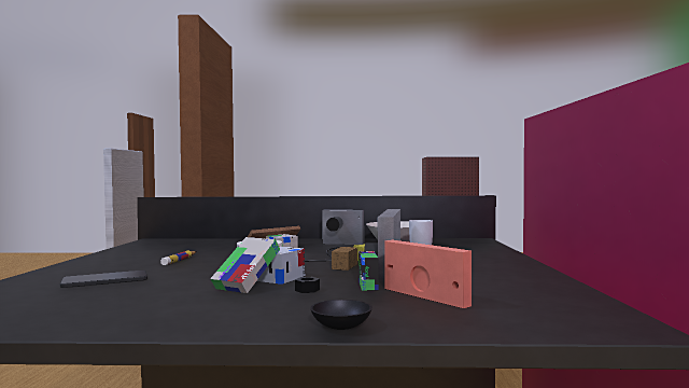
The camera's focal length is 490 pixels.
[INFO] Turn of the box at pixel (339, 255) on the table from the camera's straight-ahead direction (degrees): 17
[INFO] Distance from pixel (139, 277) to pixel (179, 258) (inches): 8
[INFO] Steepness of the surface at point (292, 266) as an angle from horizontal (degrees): 90
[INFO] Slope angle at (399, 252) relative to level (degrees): 90
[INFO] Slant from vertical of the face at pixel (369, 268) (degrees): 0
